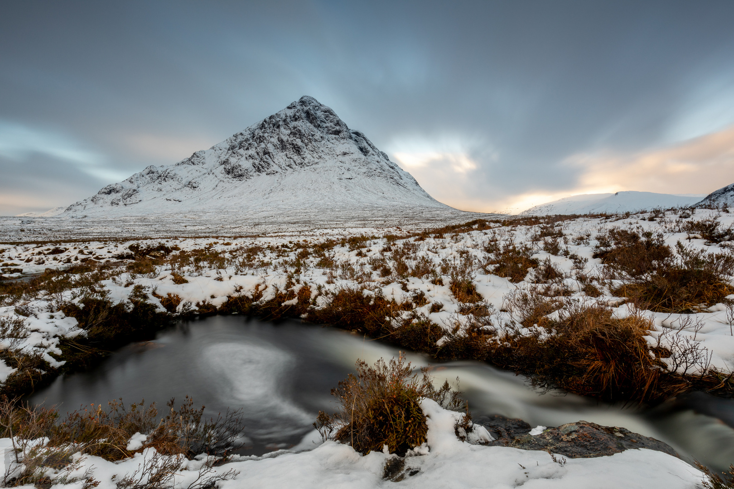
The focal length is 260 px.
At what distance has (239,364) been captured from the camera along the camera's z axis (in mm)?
5496

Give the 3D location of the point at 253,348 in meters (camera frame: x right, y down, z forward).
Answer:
(-2.65, 2.42, 6.11)

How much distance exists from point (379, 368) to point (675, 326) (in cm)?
452

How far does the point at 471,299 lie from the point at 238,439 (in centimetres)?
506

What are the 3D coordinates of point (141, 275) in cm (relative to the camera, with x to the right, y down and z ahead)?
(-741, 104, 864)

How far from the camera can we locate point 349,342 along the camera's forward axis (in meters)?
6.19

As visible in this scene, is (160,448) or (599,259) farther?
(599,259)

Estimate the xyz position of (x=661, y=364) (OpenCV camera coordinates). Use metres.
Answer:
(3.90, 1.59, 3.48)

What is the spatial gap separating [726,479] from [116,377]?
27.9ft

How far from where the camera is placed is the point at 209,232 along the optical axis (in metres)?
36.9

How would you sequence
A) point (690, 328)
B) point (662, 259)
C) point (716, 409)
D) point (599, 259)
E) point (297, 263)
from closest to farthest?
1. point (716, 409)
2. point (690, 328)
3. point (662, 259)
4. point (599, 259)
5. point (297, 263)

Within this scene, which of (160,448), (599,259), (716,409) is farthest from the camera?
(599,259)

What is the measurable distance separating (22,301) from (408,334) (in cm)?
865

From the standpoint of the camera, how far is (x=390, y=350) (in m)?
5.68

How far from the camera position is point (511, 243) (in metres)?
9.81

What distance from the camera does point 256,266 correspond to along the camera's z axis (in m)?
9.87

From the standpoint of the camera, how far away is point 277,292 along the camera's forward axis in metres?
7.88

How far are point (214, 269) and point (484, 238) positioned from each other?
11.1 meters

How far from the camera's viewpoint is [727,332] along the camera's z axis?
3578mm

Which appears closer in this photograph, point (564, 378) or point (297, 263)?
point (564, 378)

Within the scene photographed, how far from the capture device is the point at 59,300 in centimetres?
589

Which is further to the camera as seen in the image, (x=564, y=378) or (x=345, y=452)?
(x=564, y=378)

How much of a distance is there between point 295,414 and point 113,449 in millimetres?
2256
